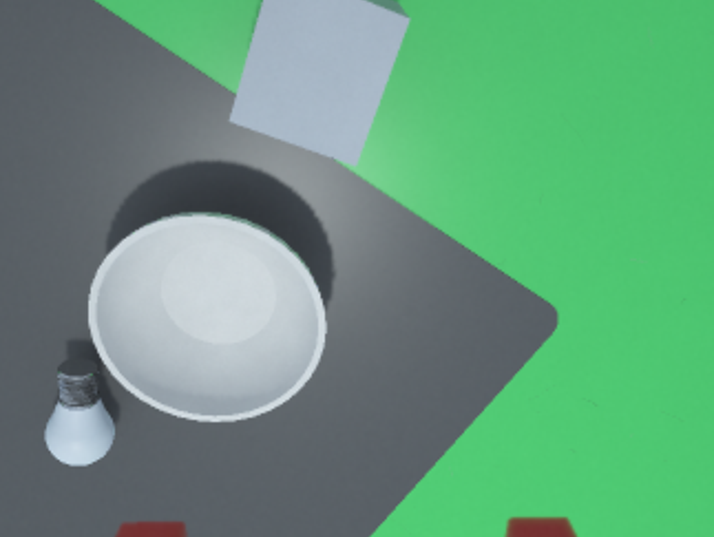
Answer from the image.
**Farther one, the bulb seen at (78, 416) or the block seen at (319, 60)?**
Comparing the bulb seen at (78, 416) with the block seen at (319, 60), the object at greater depth is the bulb.

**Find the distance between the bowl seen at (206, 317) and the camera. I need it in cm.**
From the lens, the bowl seen at (206, 317) is about 33.6 centimetres away.

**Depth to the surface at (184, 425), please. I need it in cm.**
The distance between the lens and the surface at (184, 425) is 36.4 centimetres.

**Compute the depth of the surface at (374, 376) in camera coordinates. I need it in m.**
The estimated depth of the surface at (374, 376) from the camera is 0.355 metres.

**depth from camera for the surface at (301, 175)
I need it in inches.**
The surface at (301, 175) appears at a camera distance of 12.4 inches.

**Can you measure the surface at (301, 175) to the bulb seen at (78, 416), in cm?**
Straight-line distance, the surface at (301, 175) to the bulb seen at (78, 416): 14.5 centimetres.

